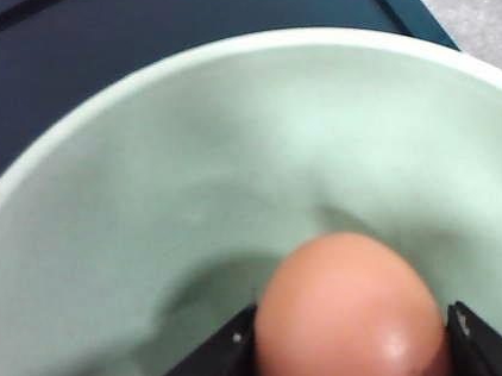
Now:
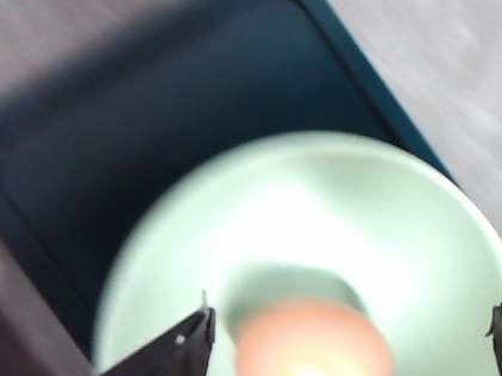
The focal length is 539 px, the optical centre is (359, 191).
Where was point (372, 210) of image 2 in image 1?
[439, 190]
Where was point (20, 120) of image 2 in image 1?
out of view
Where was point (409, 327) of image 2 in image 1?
out of view
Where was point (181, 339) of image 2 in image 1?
on the gripper
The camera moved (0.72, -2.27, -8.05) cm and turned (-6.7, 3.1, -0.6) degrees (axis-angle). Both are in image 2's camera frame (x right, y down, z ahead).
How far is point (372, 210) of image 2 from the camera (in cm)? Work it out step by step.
Same point in image 1: (439, 190)
Lens distortion: small
With the camera's turn undone = (439, 190) rotated by (6.7, -3.1, 0.6) degrees = (410, 128)
Shift in y = 128 - 210 = -82 px
Pixels from centre = 128 - 191 = -63 px
Depth = (focal length · move down - pixels from centre · move ahead) / shift = (539 · (-2.27) - (-63) · (-8.05)) / (-82) = (-1223.53 - 507.15) / (-82) = -1730.68 / (-82) = 21.1 cm
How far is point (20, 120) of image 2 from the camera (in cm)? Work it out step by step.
Same point in image 1: out of view, so can't triangulate
Depth by eye ≈ 21.7 cm
